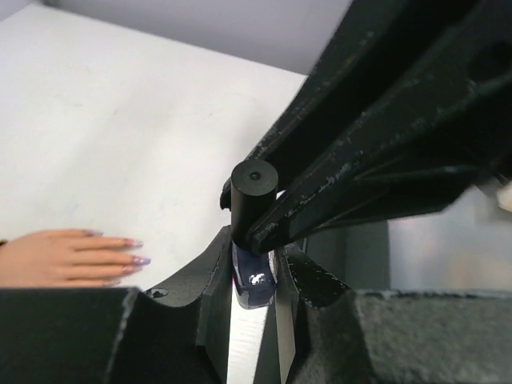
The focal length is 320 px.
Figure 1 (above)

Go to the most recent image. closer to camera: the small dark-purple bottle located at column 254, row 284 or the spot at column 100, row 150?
small dark-purple bottle located at column 254, row 284
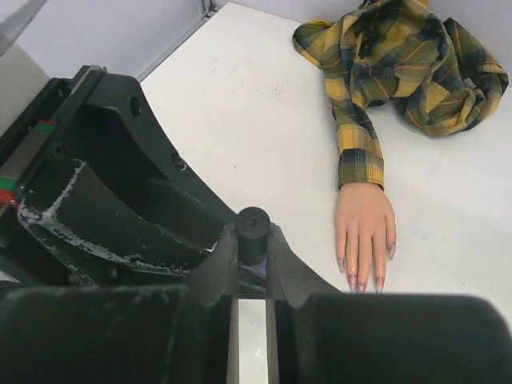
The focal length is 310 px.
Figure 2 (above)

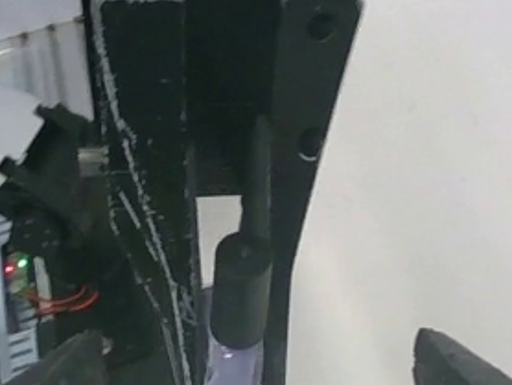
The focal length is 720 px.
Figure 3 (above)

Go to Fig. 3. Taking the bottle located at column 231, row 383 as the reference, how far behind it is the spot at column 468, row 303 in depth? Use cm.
32.8
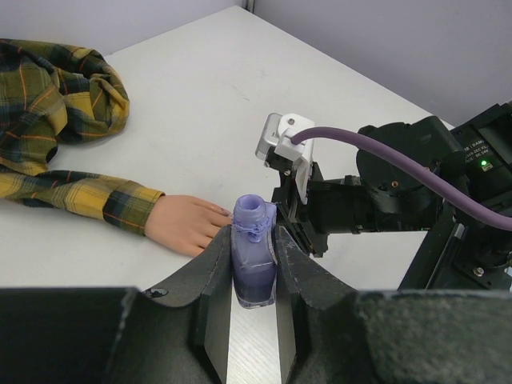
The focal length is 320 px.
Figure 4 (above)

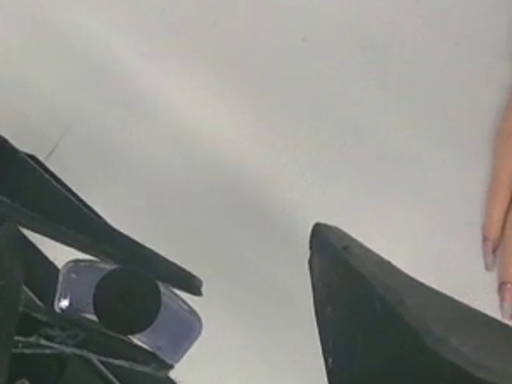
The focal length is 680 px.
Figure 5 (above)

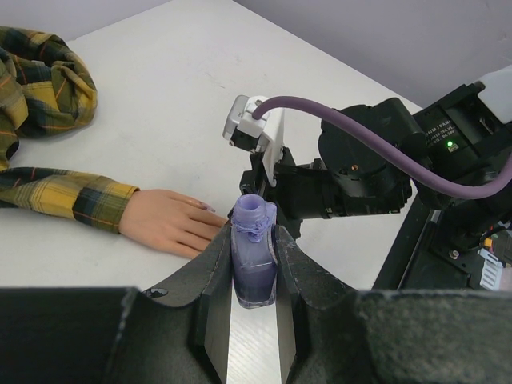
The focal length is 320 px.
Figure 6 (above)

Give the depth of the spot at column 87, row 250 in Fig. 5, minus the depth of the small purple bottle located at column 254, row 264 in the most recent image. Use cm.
6.1
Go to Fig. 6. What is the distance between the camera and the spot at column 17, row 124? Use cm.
40.7
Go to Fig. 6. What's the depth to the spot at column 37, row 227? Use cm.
39.8
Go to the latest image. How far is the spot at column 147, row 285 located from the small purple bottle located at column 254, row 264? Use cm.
31.2
